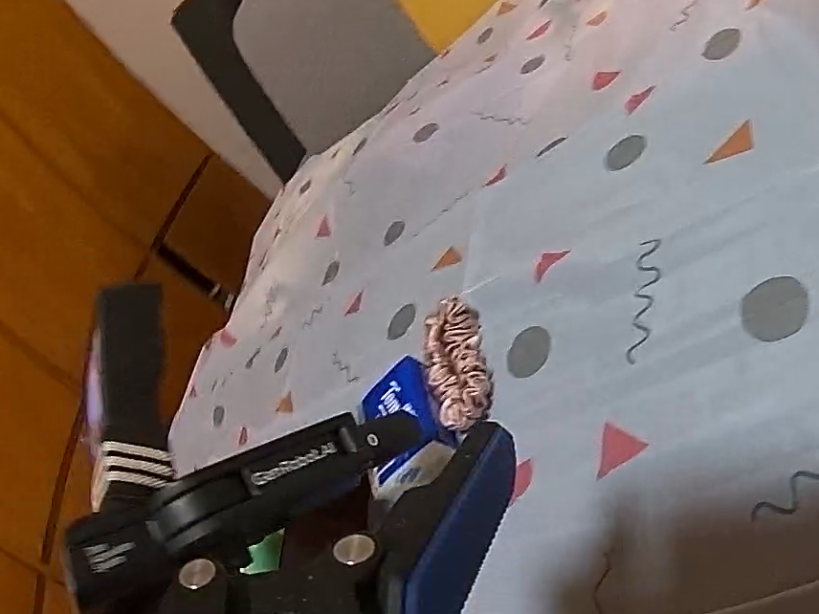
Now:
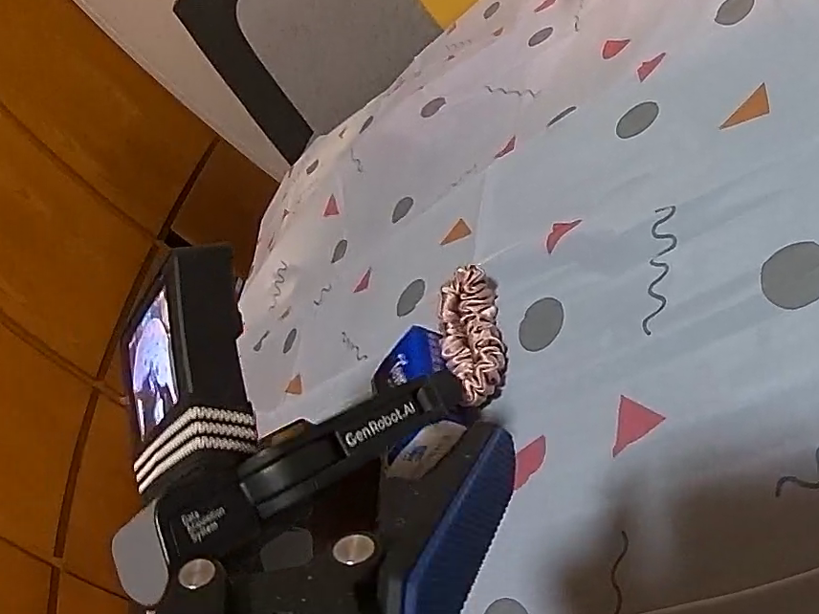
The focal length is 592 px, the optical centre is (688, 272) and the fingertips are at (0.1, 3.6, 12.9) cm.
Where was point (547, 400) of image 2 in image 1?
[534, 423]
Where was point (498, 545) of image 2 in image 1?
[494, 553]
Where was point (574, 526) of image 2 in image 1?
[560, 544]
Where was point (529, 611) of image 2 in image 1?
out of view
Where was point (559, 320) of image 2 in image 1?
[546, 348]
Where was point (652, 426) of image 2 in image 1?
[634, 451]
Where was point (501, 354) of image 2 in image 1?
[487, 379]
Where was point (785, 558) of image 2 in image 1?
[760, 578]
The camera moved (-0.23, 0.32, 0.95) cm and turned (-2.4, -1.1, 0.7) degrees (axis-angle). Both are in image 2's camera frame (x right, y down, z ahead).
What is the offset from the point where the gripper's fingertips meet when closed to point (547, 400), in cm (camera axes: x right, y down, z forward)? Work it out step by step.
Same point in image 1: (534, 423)
Lens distortion: small
Without the rotation = (534, 423) rotated by (2.4, 1.1, -0.7) degrees = (549, 398)
Disparity in x = 549 - 547 = 2 px, too small to triangulate
Depth by eye ~ 27.1 cm
Right of the camera ~ -6.7 cm
Down from the camera ~ 6.1 cm
From the fingertips = (right, down, depth) - fingertips = (-6.7, 6.1, 27.1) - (0.1, 3.6, 12.9) = (-6.8, 2.5, 14.2) cm
Between the fingers? no
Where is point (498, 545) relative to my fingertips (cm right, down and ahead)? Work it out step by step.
Same point in image 1: (494, 553)
Lens distortion: too large to triangulate
Depth by eye ~ 23.8 cm
Right of the camera ~ -8.7 cm
Down from the camera ~ 12.4 cm
From the fingertips = (right, down, depth) - fingertips = (-8.7, 12.4, 23.8) - (0.1, 3.6, 12.9) = (-8.8, 8.8, 10.9) cm
Between the fingers? no
